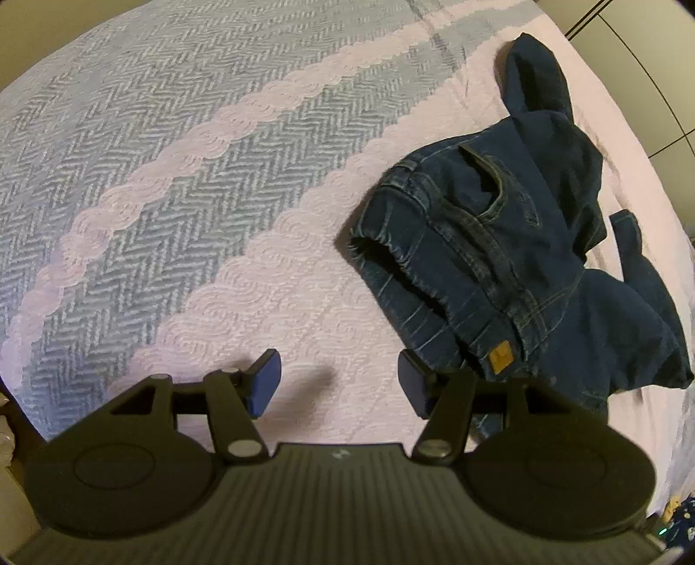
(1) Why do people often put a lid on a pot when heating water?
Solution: A lid keeps the heat in, so the water boils faster.
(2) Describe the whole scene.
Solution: The view looks down on a bed covered with a pink and grey-blue bedspread that has zigzag and wavy patterns. Dark denim jeans are bunched up on the right side, with a small orange-brown patch near the waistband. A black two-fingered gripper reaches in from the bottom, and pale tiled floor shows at the top right corner.
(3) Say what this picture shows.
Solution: A pair of dark blue jeans lies crumpled on a pale pink and grey-blue striped bedspread, with a black gripper at the bottom of the view.
(4) For the spot at pixel (386, 375) and the spot at pixel (187, 260), which is farther from the camera?
Solution: spot at pixel (386, 375)
(5) Along the viewing direction, how far away is the bedspread at (217, 174)? (in inches) Roughly is fine.
Solution: 9
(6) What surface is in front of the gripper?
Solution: A bed with a patterned cover
(7) Give me the direct distance from the bedspread at (217, 174) to the spot at pixel (332, 402). (in inches) Roughly is fine.
Solution: 7
(8) how far is it the spot at pixel (386, 375) to the spot at pixel (209, 277)
(in inches) Roughly is fine.
Solution: 6
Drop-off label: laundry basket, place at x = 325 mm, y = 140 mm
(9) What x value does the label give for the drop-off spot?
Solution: The label gives an x value of 325 mm.
